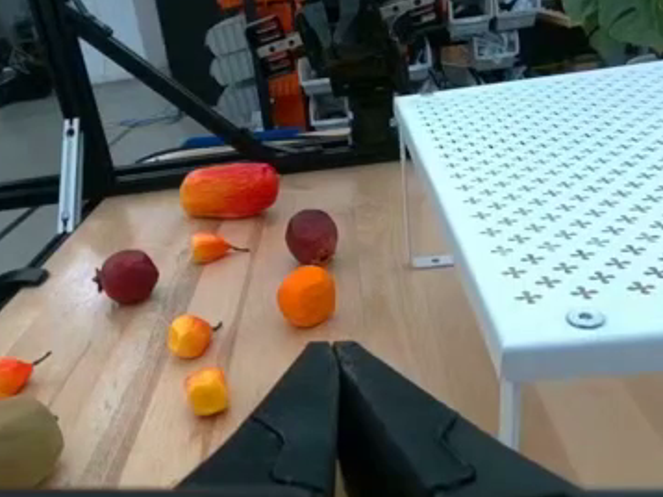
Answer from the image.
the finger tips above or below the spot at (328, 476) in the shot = above
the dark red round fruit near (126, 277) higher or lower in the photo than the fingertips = higher
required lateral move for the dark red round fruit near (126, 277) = left
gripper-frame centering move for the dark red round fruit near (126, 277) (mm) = left: 132 / down: 131
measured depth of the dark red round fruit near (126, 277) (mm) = 500
